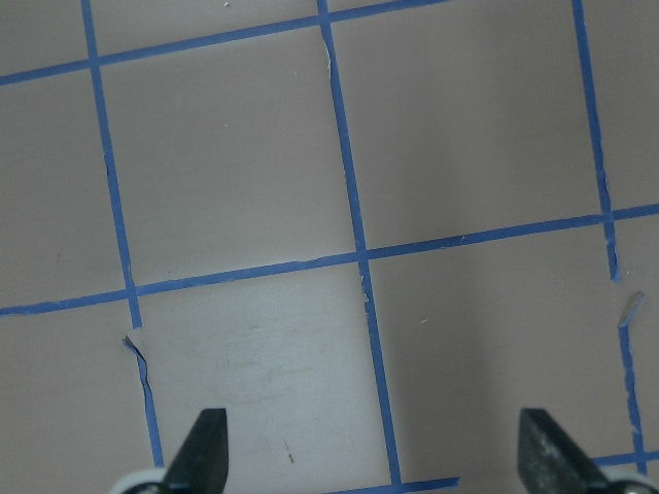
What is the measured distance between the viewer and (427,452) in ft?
1.575

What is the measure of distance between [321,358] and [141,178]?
0.853 feet

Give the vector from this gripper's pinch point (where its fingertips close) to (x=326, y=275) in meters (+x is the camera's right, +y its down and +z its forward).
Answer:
(-0.019, -0.029, 0.319)

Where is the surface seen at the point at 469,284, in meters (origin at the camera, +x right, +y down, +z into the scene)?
(0.134, 0.038, 0.473)

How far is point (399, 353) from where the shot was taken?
47.9cm

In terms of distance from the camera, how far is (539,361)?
0.472m

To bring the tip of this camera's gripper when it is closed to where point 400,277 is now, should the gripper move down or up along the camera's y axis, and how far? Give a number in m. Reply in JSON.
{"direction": "up", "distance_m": 0.027}

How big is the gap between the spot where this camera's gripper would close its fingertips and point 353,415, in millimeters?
342

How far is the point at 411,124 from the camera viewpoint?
1.545ft

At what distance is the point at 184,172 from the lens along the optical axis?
48.4cm

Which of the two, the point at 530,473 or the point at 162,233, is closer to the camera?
the point at 530,473

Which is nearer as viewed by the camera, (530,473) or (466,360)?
(530,473)

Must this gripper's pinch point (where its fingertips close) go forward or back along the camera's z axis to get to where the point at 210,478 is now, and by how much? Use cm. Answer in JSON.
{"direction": "back", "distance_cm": 3.5}

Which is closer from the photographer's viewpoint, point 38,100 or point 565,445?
point 565,445

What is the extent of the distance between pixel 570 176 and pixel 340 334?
0.904ft

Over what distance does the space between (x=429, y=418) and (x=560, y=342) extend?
0.492 ft

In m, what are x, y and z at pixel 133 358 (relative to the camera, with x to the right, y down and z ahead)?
(-0.208, 0.117, 0.493)

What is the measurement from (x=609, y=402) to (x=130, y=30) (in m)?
0.608

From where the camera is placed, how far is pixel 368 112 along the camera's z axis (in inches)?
18.61

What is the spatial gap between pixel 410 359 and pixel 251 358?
0.528ft

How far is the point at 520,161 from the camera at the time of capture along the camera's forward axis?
0.467m

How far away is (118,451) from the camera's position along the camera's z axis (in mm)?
497

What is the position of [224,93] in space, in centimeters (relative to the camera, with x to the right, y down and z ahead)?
(-11.0, -15.4, 48.0)

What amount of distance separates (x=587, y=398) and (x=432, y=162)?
280mm

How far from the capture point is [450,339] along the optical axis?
0.476 meters
